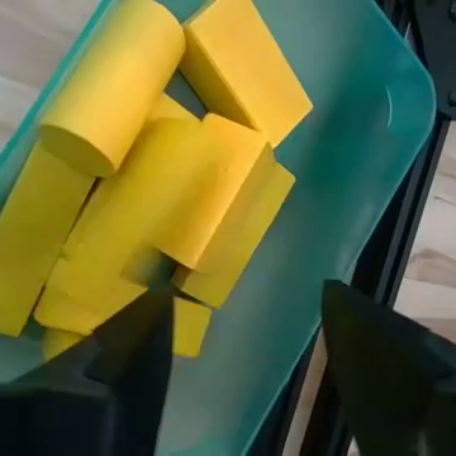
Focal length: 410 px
How far vertically does the green tray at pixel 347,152 sit from the gripper's forward line, in the gripper's own frame? Reply in plain English.
Answer: Seen from the wrist camera, the green tray sits off the gripper axis vertically, at 2.1 centimeters up.
How far must the jaws travel forward to reach the level of the yellow block at pixel 234,67? Reply in plain English.
Answer: For the fingertips to be even with the yellow block at pixel 234,67, the arm must advance 7.7 centimeters.
Which way should the end effector shift to line up with the green tray, left or right? Reply in plain English.
Answer: The side of the gripper that the green tray is on is the right.
What's the z-distance of the green tray from the camera? Reply in plain English.
Answer: The green tray appears at a camera distance of 19.5 centimeters.
Identify whether the end effector should move up or down in the wrist image to point at the yellow block at pixel 234,67. Reply in plain English.
Answer: In image space, the end effector points at the yellow block at pixel 234,67 after moving up.
